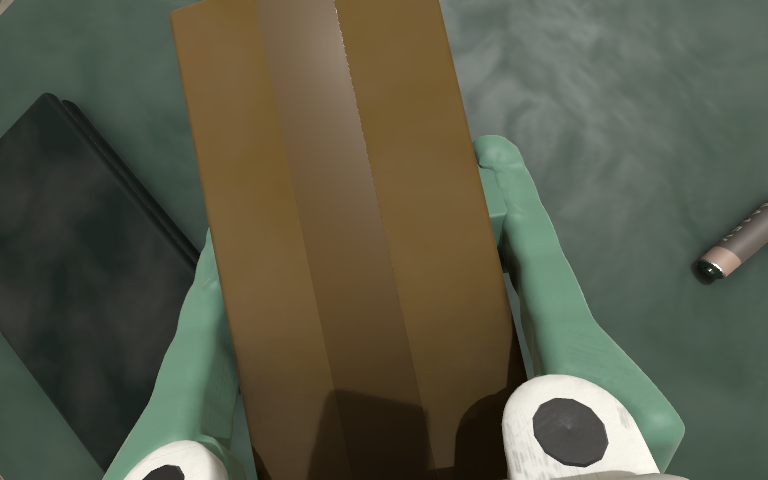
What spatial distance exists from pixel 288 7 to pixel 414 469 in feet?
0.374

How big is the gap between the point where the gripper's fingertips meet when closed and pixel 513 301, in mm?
82

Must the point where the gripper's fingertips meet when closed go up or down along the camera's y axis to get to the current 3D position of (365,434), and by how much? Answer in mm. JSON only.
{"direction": "down", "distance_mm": 58}

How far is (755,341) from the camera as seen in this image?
15.4 centimetres

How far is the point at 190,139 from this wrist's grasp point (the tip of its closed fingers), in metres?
0.112

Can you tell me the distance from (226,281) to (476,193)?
6.4cm

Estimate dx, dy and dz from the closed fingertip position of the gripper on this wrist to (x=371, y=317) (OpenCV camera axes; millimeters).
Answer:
(4, 31, -48)

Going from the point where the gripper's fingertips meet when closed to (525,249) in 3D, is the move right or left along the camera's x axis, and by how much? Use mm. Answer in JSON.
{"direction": "right", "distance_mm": 39}

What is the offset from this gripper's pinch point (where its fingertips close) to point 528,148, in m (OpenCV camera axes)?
(0.071, -0.029, 0.032)

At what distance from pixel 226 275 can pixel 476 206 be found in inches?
2.48

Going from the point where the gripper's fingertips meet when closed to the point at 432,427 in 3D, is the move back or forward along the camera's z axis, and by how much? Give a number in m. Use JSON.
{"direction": "back", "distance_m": 0.050}

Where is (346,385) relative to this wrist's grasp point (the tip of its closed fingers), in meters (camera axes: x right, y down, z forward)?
(-0.002, 0.047, -0.047)

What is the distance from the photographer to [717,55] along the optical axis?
15.9 cm

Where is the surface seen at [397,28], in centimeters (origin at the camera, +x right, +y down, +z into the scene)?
(0.3, -5.0, 8.9)

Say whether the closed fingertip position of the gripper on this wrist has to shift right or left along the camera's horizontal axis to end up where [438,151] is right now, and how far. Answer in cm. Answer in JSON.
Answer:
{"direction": "right", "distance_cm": 1.9}

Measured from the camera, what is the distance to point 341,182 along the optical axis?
0.089 metres

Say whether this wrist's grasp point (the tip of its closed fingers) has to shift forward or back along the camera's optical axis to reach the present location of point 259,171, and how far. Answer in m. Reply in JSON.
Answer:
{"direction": "back", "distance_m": 0.042}

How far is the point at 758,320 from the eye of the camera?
15.4 cm

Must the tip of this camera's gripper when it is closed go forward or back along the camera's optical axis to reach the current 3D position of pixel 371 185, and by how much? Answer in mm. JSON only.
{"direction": "back", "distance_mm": 47}

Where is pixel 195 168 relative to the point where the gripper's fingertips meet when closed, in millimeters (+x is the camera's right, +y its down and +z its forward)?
(-88, -23, 52)
